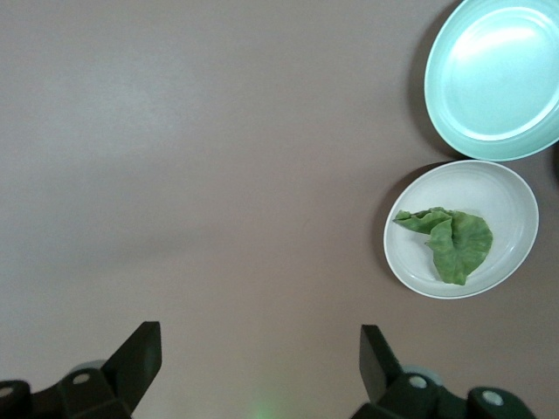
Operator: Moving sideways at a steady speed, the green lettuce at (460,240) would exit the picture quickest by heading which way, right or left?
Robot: right
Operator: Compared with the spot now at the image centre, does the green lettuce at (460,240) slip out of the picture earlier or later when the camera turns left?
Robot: earlier
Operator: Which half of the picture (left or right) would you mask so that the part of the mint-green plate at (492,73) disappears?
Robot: right
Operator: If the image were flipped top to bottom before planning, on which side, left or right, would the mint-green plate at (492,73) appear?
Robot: right
